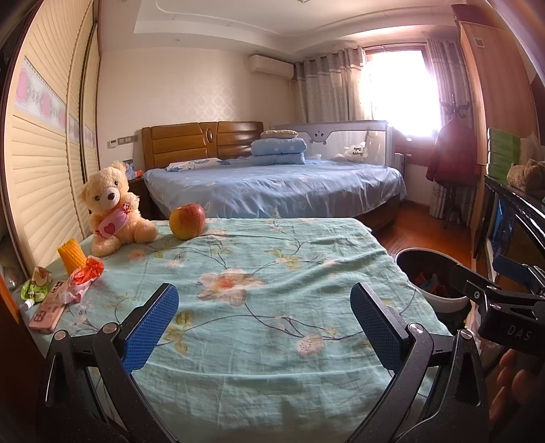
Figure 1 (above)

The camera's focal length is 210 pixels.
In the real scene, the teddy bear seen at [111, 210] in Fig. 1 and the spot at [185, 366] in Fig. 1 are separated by 394 mm, point to point.
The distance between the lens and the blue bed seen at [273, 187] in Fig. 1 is 779 mm.
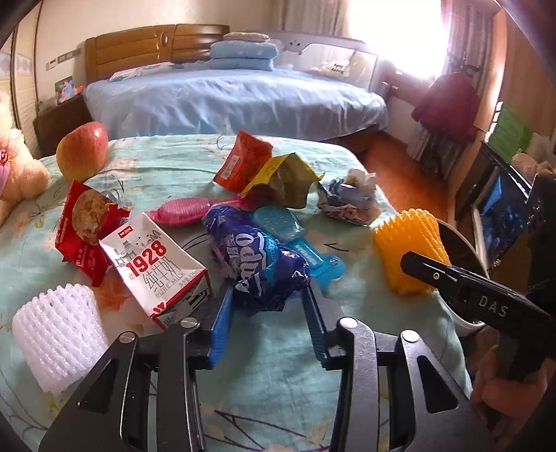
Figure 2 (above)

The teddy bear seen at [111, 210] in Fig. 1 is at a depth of 396 mm.
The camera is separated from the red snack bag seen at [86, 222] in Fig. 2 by 127 mm.
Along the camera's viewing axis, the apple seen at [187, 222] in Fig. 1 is 459 mm out.
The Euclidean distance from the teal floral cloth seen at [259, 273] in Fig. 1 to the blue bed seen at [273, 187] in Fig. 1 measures 490 mm.
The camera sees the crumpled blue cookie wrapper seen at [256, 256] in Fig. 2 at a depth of 115 mm.
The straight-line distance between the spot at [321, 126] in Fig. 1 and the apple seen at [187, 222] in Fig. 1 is 2250 mm.
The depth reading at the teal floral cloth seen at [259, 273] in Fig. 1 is 341 mm.
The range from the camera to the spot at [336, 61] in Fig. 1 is 2312 mm.
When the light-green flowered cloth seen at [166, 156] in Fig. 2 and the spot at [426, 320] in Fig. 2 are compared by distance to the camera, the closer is the spot at [426, 320] in Fig. 2.
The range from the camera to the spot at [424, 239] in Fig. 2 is 142 mm.
